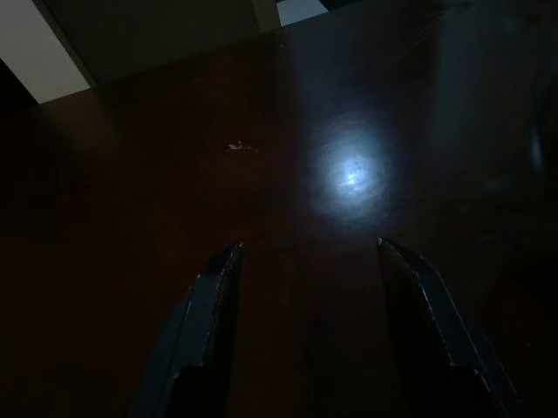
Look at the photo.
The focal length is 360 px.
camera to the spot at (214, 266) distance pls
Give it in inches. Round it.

It's about 4 in away.

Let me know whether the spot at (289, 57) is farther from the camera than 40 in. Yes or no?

no

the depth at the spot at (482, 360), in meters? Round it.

Maybe 0.07 m.

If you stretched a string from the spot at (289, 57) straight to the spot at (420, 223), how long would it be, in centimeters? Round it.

About 30 cm.

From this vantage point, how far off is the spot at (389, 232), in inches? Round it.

The spot at (389, 232) sits about 9 in away.

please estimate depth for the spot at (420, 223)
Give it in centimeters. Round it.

The depth is 23 cm.

